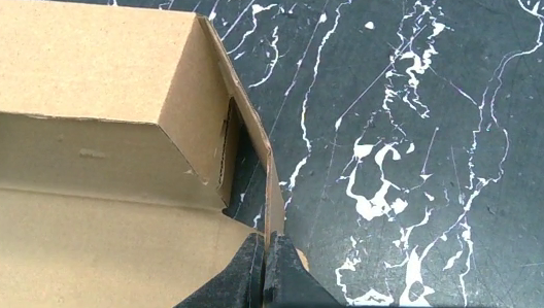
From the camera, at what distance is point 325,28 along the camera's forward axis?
0.257 metres

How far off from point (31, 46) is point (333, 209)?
0.144 m

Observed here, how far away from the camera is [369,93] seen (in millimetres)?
239

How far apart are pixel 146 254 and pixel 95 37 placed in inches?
4.51

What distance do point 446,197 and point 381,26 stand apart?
0.335 ft

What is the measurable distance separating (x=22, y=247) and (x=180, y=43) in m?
0.156

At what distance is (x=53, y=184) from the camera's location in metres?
0.246

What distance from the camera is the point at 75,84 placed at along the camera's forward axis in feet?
0.491

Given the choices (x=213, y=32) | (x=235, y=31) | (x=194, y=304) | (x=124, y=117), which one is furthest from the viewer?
(x=235, y=31)

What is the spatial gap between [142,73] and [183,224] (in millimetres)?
103

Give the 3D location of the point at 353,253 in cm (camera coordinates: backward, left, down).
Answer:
(-21.2, -4.0, 4.9)

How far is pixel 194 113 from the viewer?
6.58 inches

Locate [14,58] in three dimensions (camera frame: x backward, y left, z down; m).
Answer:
(-0.158, 0.087, -0.032)

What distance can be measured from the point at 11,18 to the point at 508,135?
221 mm

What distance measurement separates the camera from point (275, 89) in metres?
0.249

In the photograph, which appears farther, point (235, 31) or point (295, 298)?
point (235, 31)

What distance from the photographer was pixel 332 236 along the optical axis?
217mm

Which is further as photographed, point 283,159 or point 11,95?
point 283,159

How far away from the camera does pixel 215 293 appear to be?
0.090 meters

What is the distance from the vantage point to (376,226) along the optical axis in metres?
0.215

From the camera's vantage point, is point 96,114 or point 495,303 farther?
point 495,303

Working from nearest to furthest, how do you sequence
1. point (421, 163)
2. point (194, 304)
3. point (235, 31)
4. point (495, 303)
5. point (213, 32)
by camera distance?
point (194, 304) < point (213, 32) < point (495, 303) < point (421, 163) < point (235, 31)

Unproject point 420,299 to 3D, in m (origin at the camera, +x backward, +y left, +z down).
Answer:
(-0.200, -0.069, 0.068)
